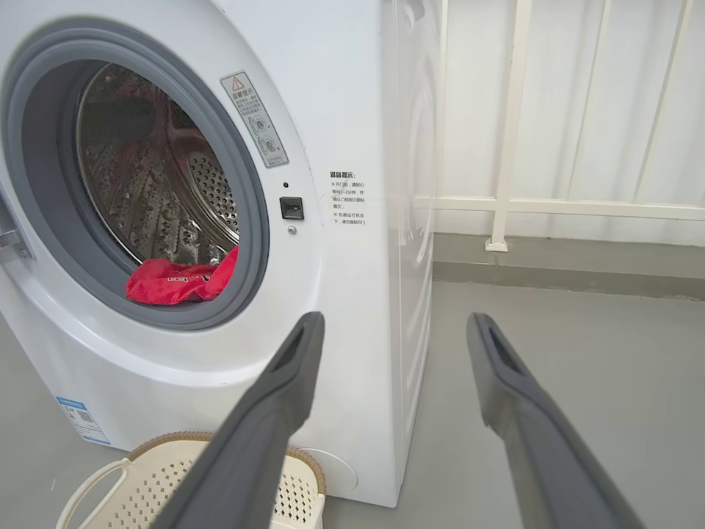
Is pixel (266, 348) or is pixel (78, 473) the farther one from the camera? Format: JSON
=> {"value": "pixel (78, 473)"}
Give me the depth of pixel (506, 217). Measure in centimetres. No need to be exact. Format: JSON
=> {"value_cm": 111}
Depth estimate for pixel (504, 321), please. Measure in centimetres. No need to be exact. Format: JSON
=> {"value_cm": 86}
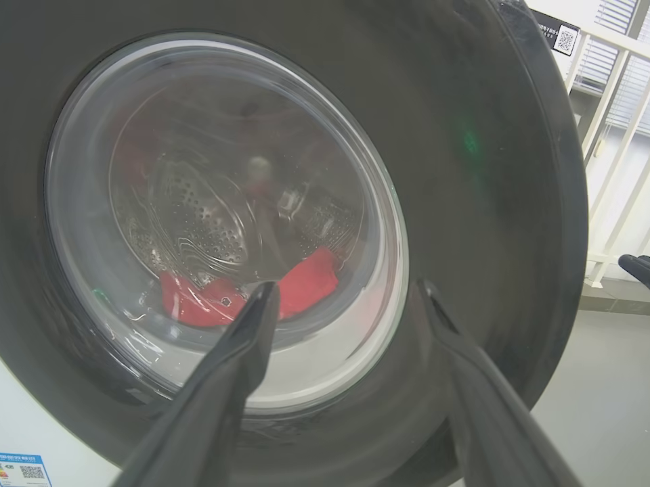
Is pixel (548, 416) or is pixel (84, 308) the farther one from the camera? Format: JSON
=> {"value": "pixel (548, 416)"}
Give me the depth of pixel (619, 444). Measure in centimetres. No need to be exact. Format: JSON
=> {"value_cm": 70}
Depth estimate for pixel (117, 70), please. Measure in centimetres. No need to be exact. Format: JSON
=> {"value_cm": 23}
